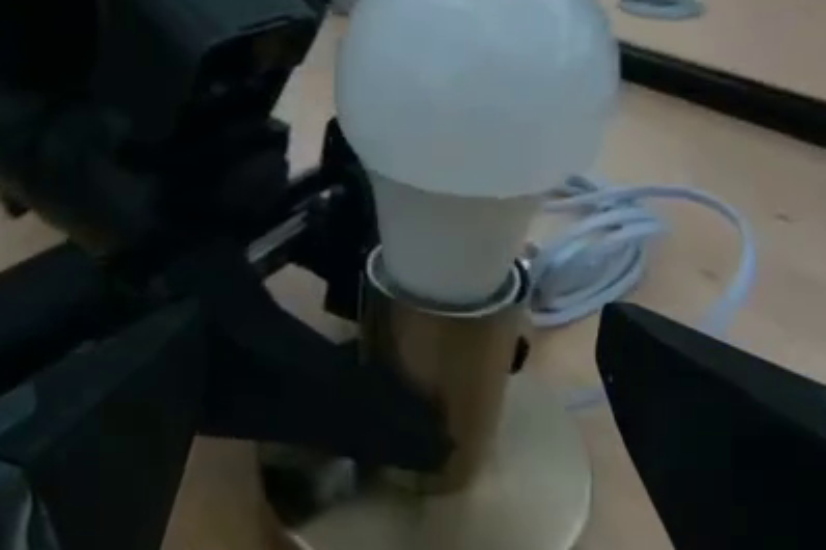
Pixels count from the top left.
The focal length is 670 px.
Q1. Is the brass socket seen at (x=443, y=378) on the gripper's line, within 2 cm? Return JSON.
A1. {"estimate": false}

